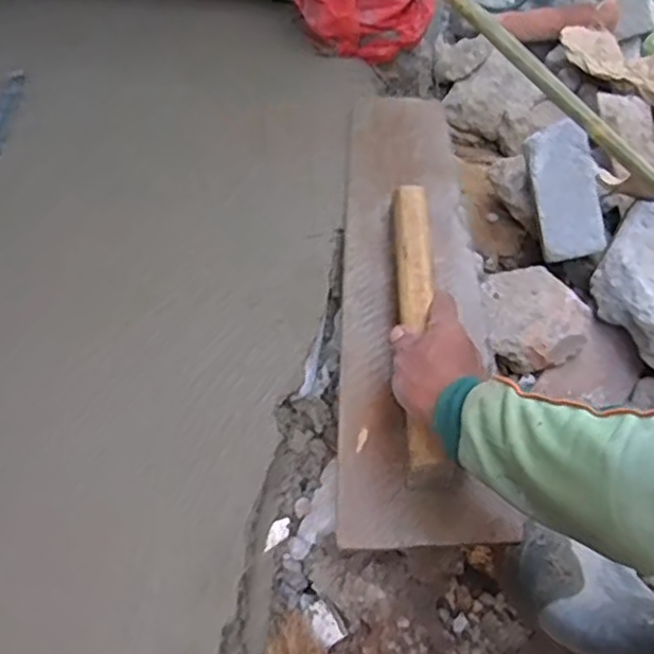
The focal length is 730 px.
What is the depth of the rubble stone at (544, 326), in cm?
84.1
